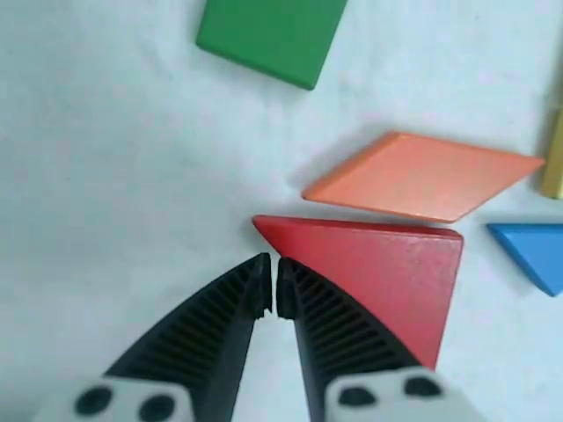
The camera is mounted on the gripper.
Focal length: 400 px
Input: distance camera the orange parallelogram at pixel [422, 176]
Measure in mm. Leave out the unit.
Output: 130
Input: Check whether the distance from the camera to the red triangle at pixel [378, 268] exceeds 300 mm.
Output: no
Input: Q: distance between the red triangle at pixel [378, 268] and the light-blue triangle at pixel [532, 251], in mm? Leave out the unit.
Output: 55
